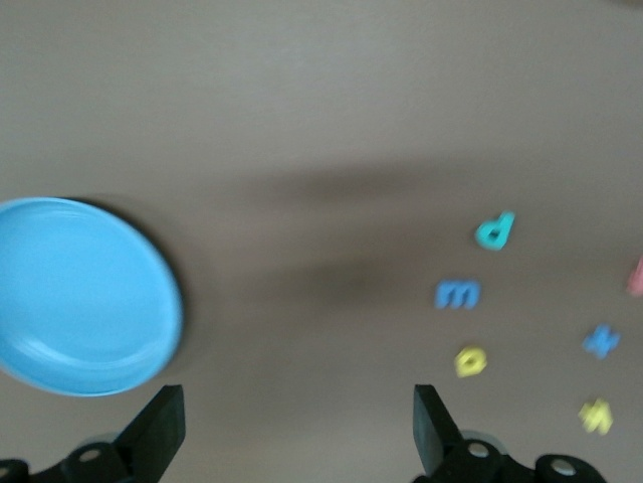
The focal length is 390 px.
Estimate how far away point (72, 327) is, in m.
0.378
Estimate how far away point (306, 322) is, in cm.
38.2
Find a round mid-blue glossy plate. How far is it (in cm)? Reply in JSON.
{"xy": [90, 296], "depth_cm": 36.8}
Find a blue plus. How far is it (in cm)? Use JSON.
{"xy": [601, 342], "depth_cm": 38.4}
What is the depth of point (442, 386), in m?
0.406
